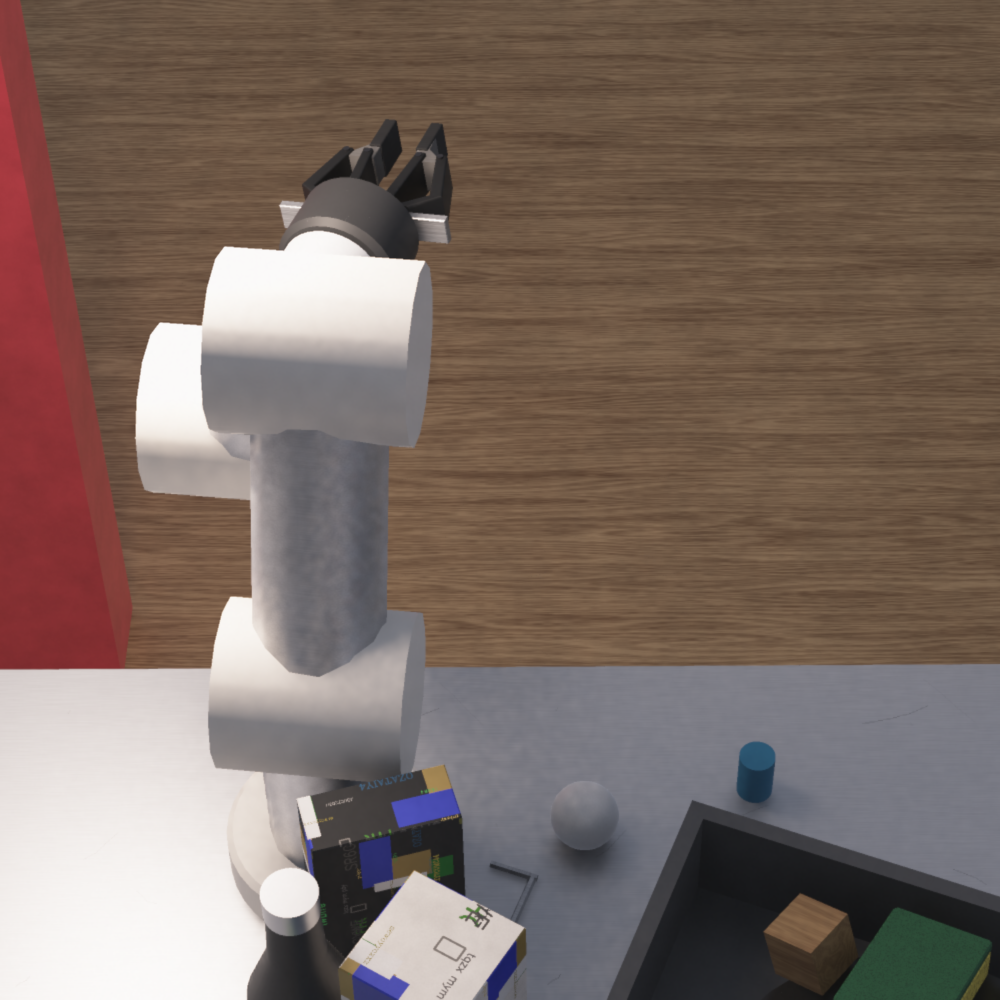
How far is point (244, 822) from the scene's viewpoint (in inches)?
61.67

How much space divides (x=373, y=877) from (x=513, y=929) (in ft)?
0.403

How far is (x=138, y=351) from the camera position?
3.126 meters

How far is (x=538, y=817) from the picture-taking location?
160.9 centimetres

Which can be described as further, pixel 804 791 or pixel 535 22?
pixel 535 22

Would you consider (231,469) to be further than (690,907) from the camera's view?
No

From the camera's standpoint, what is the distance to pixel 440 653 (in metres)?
2.797

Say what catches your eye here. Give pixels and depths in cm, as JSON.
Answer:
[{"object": "cube", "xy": [811, 944], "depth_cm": 144.9}]

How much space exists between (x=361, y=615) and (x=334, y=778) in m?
0.104

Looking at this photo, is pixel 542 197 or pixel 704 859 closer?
pixel 704 859

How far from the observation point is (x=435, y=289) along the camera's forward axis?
3.195 metres

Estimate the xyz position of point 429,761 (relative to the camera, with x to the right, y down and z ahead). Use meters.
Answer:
(-0.045, 0.168, 1.639)

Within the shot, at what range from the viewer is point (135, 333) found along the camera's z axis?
3148mm

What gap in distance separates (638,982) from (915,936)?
16.0 centimetres

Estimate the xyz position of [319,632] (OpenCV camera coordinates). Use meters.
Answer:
(-0.100, 0.073, 1.408)

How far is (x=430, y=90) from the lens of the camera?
11.366 feet

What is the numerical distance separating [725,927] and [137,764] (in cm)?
39.3

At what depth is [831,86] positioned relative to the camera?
3.459 metres
